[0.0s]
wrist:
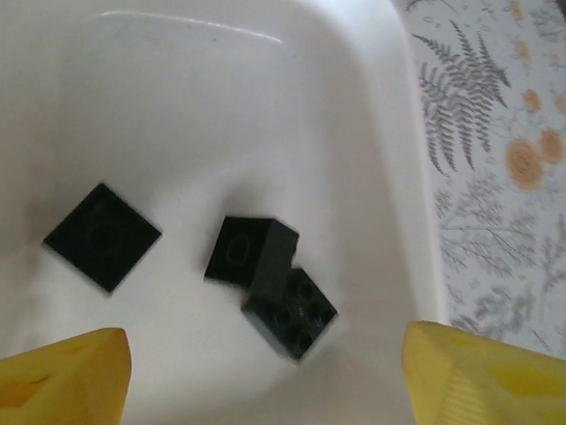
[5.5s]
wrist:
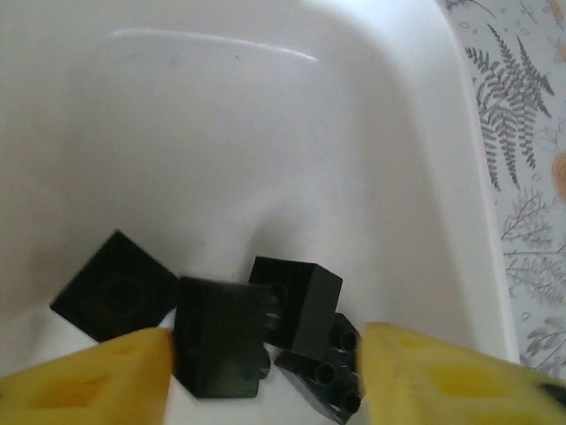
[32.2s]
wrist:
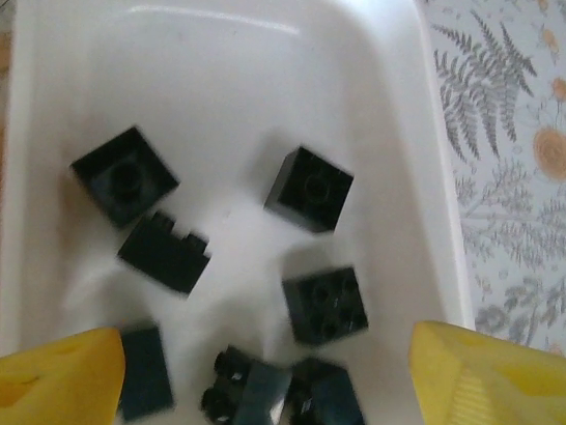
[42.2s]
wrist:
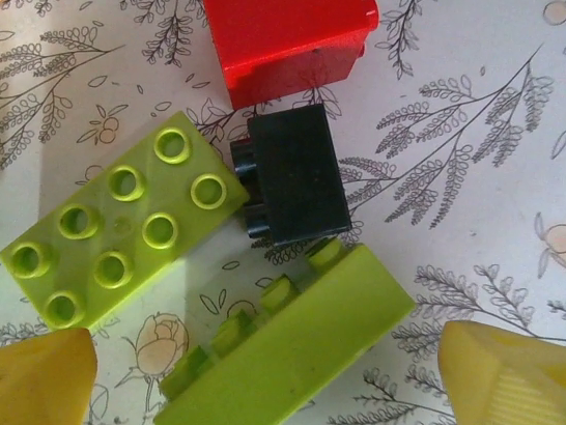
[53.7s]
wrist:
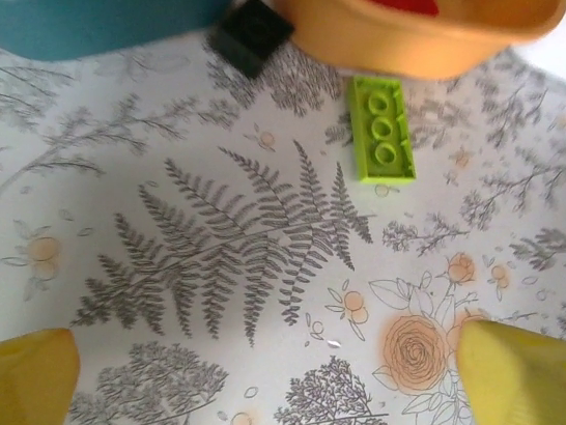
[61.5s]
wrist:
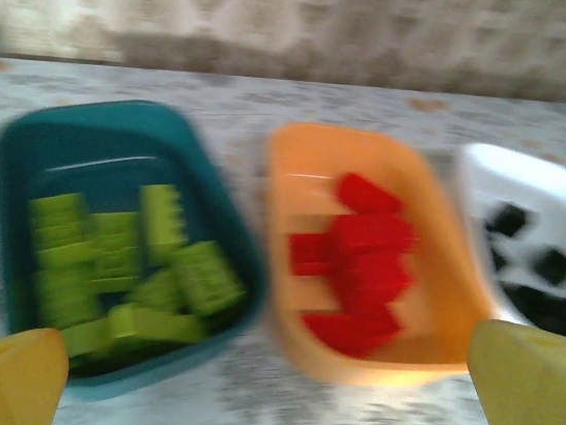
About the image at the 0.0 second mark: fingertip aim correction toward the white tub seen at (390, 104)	right 5.9 centimetres and up 2.9 centimetres
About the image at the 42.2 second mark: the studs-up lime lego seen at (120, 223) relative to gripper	left 3.8 centimetres, up 1.9 centimetres and forward 2.3 centimetres
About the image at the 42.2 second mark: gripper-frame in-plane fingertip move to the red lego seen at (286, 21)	right 0.5 centimetres and up 6.8 centimetres
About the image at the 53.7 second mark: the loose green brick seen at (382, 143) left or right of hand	right
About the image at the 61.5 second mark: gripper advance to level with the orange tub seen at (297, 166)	33.3 centimetres
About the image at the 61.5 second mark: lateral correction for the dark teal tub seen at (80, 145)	left 16.8 centimetres
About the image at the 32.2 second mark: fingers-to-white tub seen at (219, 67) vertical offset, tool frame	up 4.1 centimetres
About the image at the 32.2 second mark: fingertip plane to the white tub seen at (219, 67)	15.2 centimetres
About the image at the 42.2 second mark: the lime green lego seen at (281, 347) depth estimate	9.1 centimetres
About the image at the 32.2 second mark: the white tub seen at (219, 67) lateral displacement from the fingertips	left 2.3 centimetres
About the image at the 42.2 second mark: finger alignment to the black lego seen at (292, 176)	right 0.6 centimetres and up 3.5 centimetres
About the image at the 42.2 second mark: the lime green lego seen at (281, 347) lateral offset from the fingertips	right 0.3 centimetres
